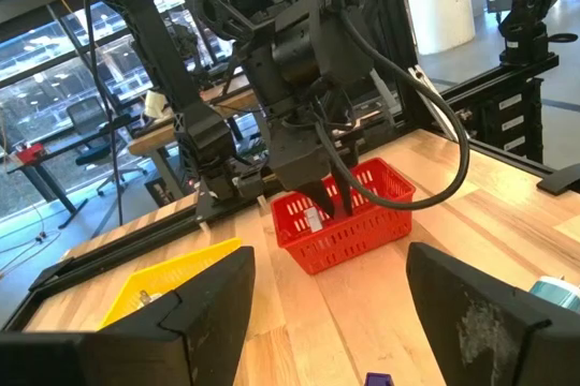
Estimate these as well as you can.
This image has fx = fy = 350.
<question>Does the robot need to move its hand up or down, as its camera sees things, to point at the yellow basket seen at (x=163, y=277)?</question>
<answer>Down</answer>
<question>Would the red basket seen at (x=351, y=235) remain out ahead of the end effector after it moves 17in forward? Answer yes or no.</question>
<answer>No</answer>
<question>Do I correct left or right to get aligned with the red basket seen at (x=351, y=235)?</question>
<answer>Right</answer>
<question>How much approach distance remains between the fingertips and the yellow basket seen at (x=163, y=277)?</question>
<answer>10.5in</answer>
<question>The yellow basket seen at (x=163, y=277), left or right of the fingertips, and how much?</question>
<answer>Left 7.1in</answer>
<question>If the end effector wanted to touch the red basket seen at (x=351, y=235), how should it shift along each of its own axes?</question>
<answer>Right 1.6in, then down 4.3in, then forward 9.2in</answer>
